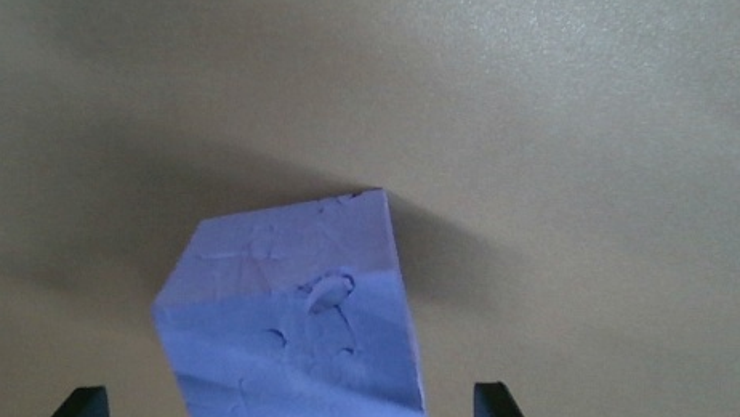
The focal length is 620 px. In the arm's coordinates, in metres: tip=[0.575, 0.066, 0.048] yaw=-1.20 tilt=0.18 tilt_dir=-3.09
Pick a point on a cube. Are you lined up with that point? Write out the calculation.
Cube: at (298, 356)
Going straight down, the gripper lands at: (292, 392)
Gap right in the image ≈ 0.003 m
Gap up in the image ≈ 0.015 m
Image right, in the arm's axes = (cos(yaw), sin(yaw)) = (cos(-1.20), sin(-1.20)) = (0.362, -0.932)
Image up, in the arm's axes = (-sin(yaw), cos(yaw)) = (0.932, 0.362)
Move = gap right * image right + gap up * image up = 0.003 * (0.362, -0.932) + 0.015 * (0.932, 0.362) = (0.015, 0.003) m
Goal = tip + move = (0.575, 0.066) + (0.015, 0.003) = (0.590, 0.069) m
Distance to move = sqrt(0.015^2 + 0.003^2) = 0.015 m
Lined up (within 0.02 m)? 0.015 < 0.02, so yes
